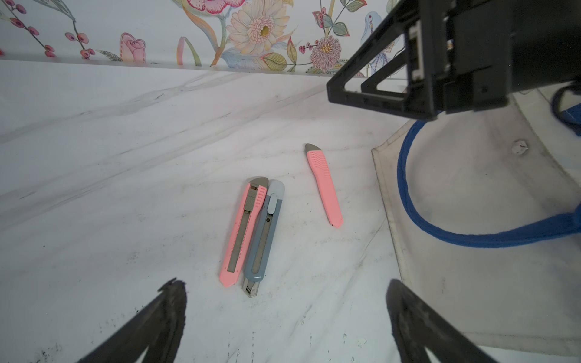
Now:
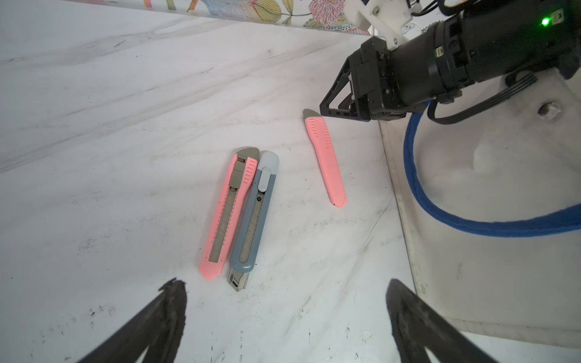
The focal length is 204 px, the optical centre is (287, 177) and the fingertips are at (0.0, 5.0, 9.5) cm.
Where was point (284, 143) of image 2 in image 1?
[289, 173]
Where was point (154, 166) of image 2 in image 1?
[185, 193]
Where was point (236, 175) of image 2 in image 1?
[249, 200]
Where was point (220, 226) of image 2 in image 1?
[236, 242]
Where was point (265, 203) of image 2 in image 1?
[273, 223]
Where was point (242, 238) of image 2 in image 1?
[254, 253]
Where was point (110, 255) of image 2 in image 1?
[150, 265]
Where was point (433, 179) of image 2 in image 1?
[424, 198]
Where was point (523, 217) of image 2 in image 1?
[491, 231]
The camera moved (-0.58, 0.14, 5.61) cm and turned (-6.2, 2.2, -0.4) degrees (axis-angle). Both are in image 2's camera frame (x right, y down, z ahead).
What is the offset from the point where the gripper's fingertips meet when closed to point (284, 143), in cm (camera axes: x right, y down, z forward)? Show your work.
In image 1: (289, 173)
Lens distortion: small
With the camera's turn undone = (289, 173) rotated by (6.2, -2.2, 0.4) degrees = (281, 151)
Shift in y = 151 - 143 = 8 px, too small to triangulate
Depth by eye ~ 31.3 cm
Right of the camera ~ -0.5 cm
Down from the camera ~ -4.8 cm
Offset = (right, down, depth) - fingertips = (-0.5, -4.8, 31.3) - (0.0, 5.0, 9.5) = (-0.5, -9.8, 21.8) cm
Would the fingertips close on that exact spot? no
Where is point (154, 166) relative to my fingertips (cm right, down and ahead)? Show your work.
In image 1: (185, 193)
Lens distortion: small
With the camera's turn undone = (185, 193) rotated by (6.2, -2.2, 0.4) degrees = (175, 170)
Shift in x = 175 - 154 = 21 px
Pixels from centre = 175 - 287 = -112 px
Depth = (focal length * move right - pixels from centre * move ahead) / shift = (204 * (-0.58) - (-112) * 5.61) / 21 = (-118.32 - (-628.32)) / 21 = 510 / 21 = 24.3 cm
Right of the camera ~ -15.9 cm
Down from the camera ~ -1.1 cm
Offset = (right, down, depth) - fingertips = (-15.9, -1.1, 24.3) - (0.0, 5.0, 9.5) = (-15.9, -6.1, 14.8) cm
Would the fingertips close on that exact spot? no
